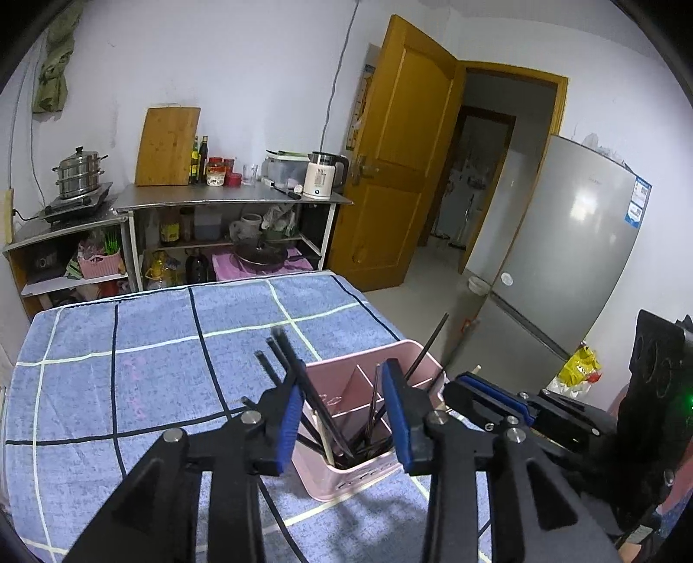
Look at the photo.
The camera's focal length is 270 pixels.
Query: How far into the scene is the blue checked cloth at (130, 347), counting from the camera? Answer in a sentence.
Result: The z-distance from the camera to the blue checked cloth at (130, 347) is 32.5 cm.
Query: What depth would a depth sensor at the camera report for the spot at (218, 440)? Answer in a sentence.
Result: The spot at (218, 440) has a depth from the camera of 6.7 cm.
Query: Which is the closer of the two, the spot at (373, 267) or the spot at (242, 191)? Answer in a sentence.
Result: Of the spot at (373, 267) and the spot at (242, 191), the one in front from the camera's view is the spot at (242, 191).
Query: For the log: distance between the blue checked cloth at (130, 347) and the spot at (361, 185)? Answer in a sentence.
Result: The straight-line distance between the blue checked cloth at (130, 347) and the spot at (361, 185) is 142.7 cm.
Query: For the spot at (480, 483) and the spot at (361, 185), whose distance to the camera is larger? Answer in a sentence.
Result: Between the spot at (361, 185) and the spot at (480, 483), the one that lies farther from the camera is the spot at (361, 185).
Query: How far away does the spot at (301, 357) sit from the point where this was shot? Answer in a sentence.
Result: Along the camera's viewing axis, the spot at (301, 357) is 41.8 cm out.
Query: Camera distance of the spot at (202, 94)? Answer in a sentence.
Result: The range from the camera to the spot at (202, 94) is 96.6 cm.
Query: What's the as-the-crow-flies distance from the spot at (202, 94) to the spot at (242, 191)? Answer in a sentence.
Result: The spot at (202, 94) and the spot at (242, 191) sit about 65.3 cm from each other.
